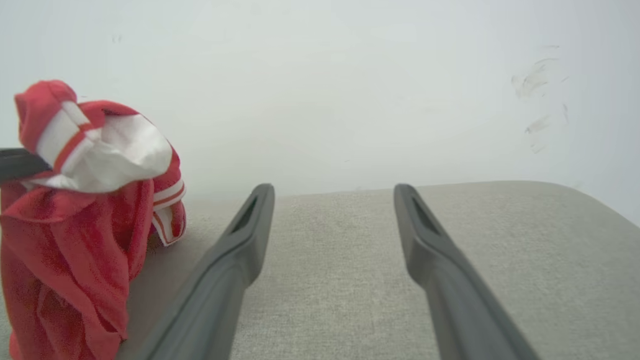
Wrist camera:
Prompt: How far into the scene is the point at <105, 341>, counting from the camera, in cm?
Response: Depth: 20.0 centimetres.

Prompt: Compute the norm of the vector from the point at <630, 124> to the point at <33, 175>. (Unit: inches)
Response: ~33.4 inches

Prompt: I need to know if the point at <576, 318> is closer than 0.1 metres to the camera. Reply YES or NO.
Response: NO

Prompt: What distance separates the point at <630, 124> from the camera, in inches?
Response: It's about 21.2 inches away.

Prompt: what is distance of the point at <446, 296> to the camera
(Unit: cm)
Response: That's 6.8 centimetres.

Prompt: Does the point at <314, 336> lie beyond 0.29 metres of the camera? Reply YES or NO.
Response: NO

